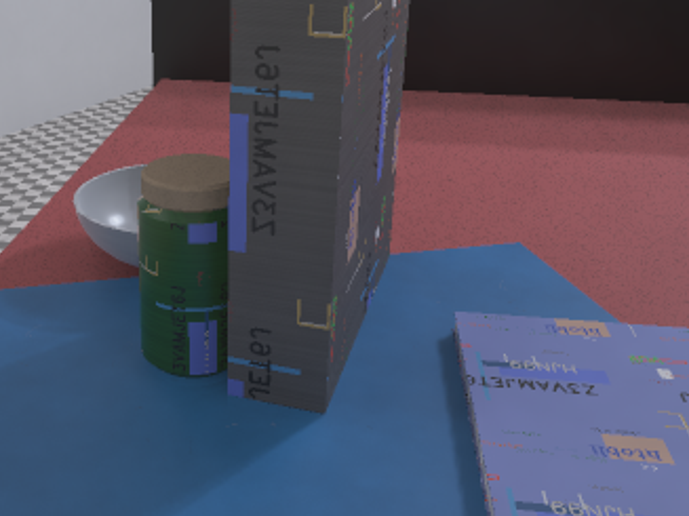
Give me the range from the camera to the point at column 218, row 279.
(A) 43.7 inches
(B) 19.9 inches
(C) 95.9 inches
(D) 210.5 inches
B
Could you work out the distance between the jar located at column 184, row 264 and the point at column 285, row 321?
(A) 4.8 inches
(B) 2.5 inches
B
Along the viewing direction, how far away is the box located at column 312, row 104?
(A) 46.8 inches
(B) 17.3 inches
(C) 10.6 inches
(D) 28.5 inches
B
Estimate the distance from the camera to the jar located at column 184, row 264.
(A) 19.6 inches
(B) 58.2 inches
(C) 33.7 inches
A
What's the camera depth reading for the point at column 285, row 321?
(A) 31.6 inches
(B) 19.4 inches
B
From the camera's point of view, which is nearer: the point at column 346, row 125 or the point at column 616, row 399?
(A) the point at column 346, row 125
(B) the point at column 616, row 399
A
